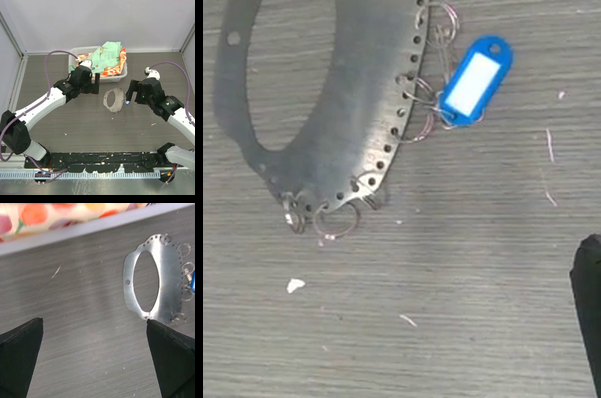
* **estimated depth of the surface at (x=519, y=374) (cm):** 32
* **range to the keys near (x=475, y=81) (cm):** 32
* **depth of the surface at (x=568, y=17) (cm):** 31
